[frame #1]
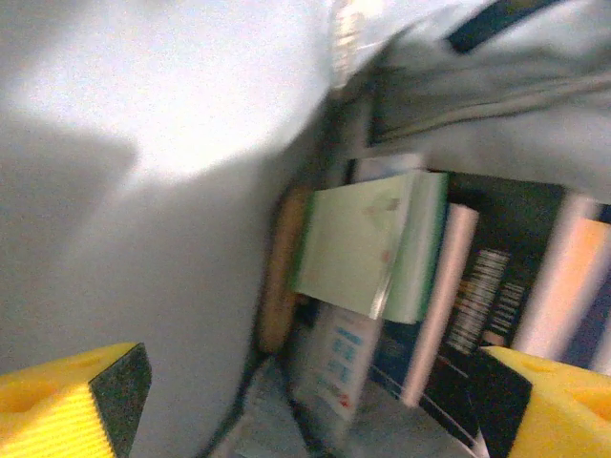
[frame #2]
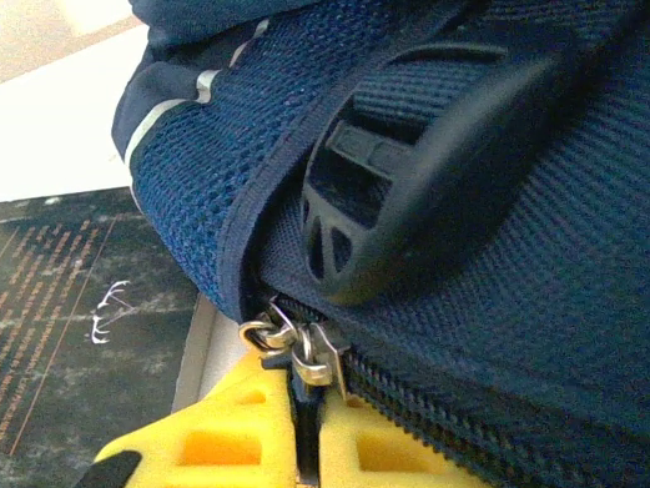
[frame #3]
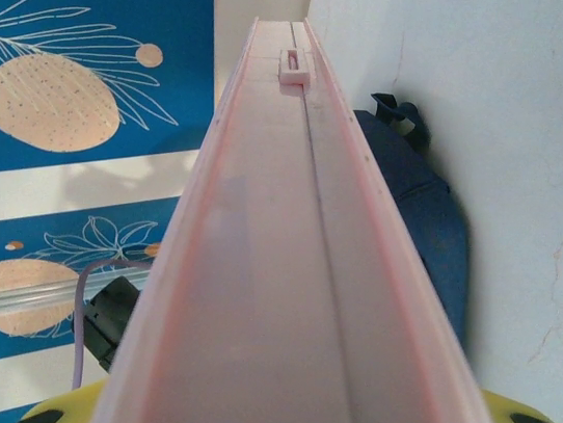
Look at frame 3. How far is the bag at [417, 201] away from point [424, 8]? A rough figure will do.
Approximately 156mm.
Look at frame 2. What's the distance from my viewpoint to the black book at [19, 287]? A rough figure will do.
197mm, roughly.
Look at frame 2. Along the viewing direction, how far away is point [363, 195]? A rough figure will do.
65mm.
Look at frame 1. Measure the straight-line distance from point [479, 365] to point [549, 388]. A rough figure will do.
Roughly 21mm in a straight line.
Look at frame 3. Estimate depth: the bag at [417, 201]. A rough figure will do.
305mm from the camera.
